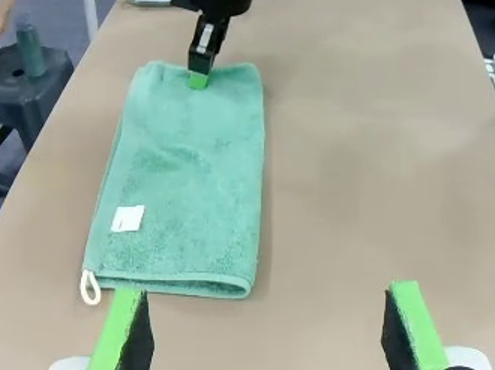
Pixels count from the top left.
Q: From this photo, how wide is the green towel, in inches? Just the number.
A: 6.6
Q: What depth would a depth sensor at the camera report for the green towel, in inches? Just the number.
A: 23.9
